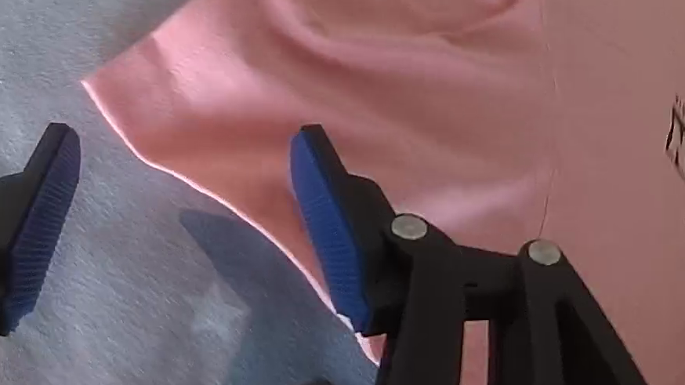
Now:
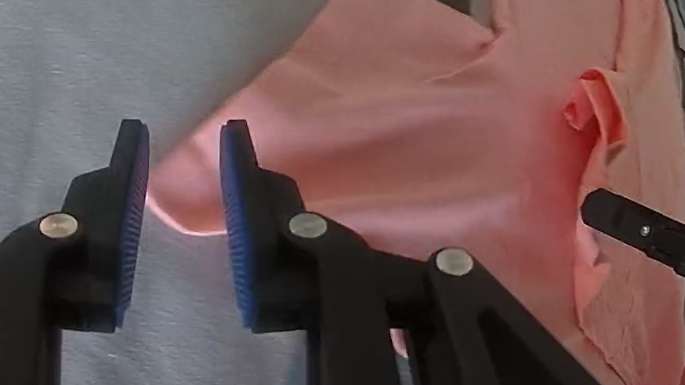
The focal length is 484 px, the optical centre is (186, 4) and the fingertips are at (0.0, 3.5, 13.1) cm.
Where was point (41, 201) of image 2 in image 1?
out of view
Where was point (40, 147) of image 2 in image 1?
out of view
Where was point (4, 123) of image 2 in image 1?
out of view
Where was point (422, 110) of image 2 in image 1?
[431, 59]
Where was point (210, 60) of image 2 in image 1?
[156, 1]
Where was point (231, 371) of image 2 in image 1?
[153, 363]
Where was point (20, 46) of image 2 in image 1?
out of view
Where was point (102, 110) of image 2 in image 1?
[30, 53]
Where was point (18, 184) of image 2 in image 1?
out of view
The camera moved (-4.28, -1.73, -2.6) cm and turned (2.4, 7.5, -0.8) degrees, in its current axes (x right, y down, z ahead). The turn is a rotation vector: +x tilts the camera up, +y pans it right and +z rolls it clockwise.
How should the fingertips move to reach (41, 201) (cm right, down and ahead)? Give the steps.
Match in image 1: out of view, so can't triangulate
Estimated depth ≈ 15.3 cm
Right of the camera ≈ -5.1 cm
Down from the camera ≈ 6.8 cm
From the fingertips = (right, down, depth) - fingertips = (-5.1, 6.8, 15.3) - (0.0, 3.5, 13.1) = (-5.1, 3.3, 2.2) cm
If I closed now, would that point be between the fingertips? no
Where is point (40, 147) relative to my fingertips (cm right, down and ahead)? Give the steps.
Match in image 1: out of view, so can't triangulate
Estimated depth ≈ 16.2 cm
Right of the camera ≈ -5.2 cm
Down from the camera ≈ 5.1 cm
From the fingertips = (right, down, depth) - fingertips = (-5.2, 5.1, 16.2) - (0.0, 3.5, 13.1) = (-5.2, 1.6, 3.1) cm
If I closed now, would that point be between the fingertips? no
